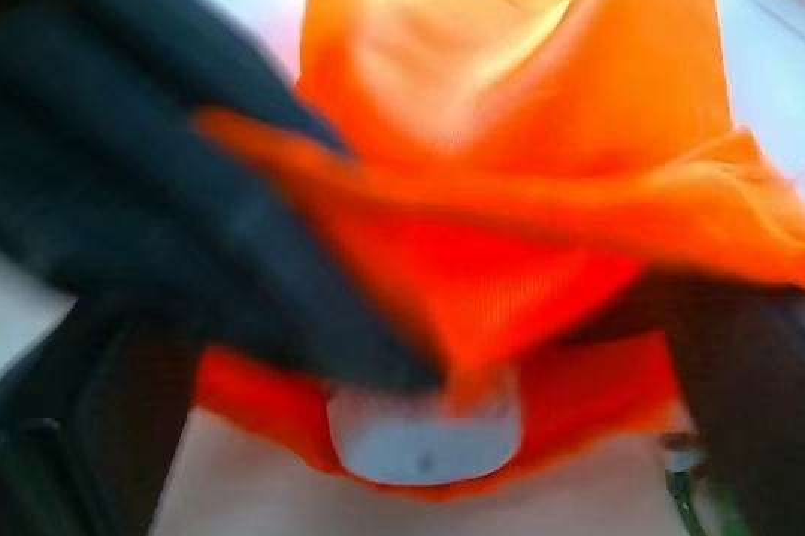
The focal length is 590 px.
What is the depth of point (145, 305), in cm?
6.4
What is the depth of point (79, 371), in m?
0.059
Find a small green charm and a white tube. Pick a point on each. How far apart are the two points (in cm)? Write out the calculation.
Small green charm: pixel (681, 491), depth ~ 11.0 cm
White tube: pixel (421, 436), depth ~ 9.0 cm
Gap across the image ~ 5.4 cm
Depth gap = 11.0 - 9.0 = 2.0 cm
Distance = sqrt(gap across the image**2 + depth gap**2) = sqrt(5.4**2 + 2.0**2) = 5.8 cm
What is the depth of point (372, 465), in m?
0.091
